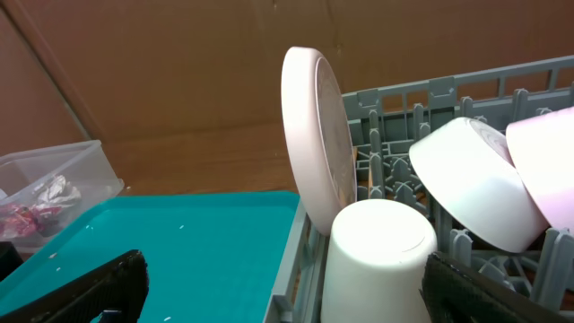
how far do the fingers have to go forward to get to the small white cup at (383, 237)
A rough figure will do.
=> 0.05 metres
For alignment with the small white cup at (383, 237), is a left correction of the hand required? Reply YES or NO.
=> NO
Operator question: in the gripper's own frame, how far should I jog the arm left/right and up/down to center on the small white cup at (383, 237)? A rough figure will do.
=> right by 0.05 metres, down by 0.03 metres
